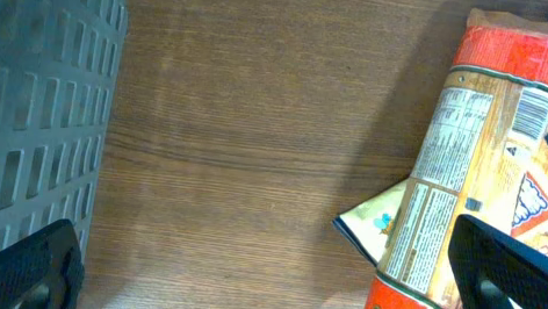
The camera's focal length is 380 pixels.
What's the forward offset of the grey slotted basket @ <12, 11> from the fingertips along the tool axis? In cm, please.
About 10.8 cm.

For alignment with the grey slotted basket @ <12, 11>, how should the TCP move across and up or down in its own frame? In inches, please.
4.8 in left, then 1.4 in up.

